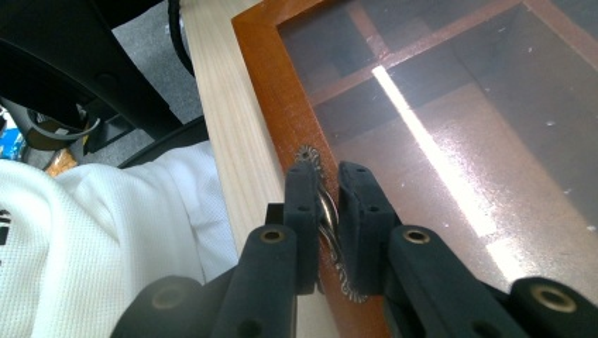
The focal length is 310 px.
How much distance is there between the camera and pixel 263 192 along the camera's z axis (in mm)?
202

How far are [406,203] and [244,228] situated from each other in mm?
100

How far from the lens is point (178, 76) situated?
140.9 centimetres

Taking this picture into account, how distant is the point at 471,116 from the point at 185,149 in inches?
10.70

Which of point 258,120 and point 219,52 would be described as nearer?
point 258,120

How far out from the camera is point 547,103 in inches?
6.32

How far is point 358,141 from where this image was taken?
0.599 feet

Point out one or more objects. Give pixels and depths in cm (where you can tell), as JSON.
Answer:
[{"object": "small ornate metal handle", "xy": [326, 211]}, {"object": "white garment", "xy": [106, 233], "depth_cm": 25.9}]

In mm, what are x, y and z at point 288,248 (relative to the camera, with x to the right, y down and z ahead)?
(-2, 17, 67)

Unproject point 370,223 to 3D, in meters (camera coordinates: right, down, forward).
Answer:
(0.018, 0.014, 0.079)

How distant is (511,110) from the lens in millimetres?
165

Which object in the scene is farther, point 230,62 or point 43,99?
point 43,99

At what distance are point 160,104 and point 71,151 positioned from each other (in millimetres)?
1463

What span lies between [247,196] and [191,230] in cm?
12.8

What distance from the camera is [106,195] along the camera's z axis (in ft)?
0.94

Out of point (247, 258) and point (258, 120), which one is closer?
point (247, 258)

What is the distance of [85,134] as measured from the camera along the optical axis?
1.47 m

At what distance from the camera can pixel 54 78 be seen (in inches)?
51.14
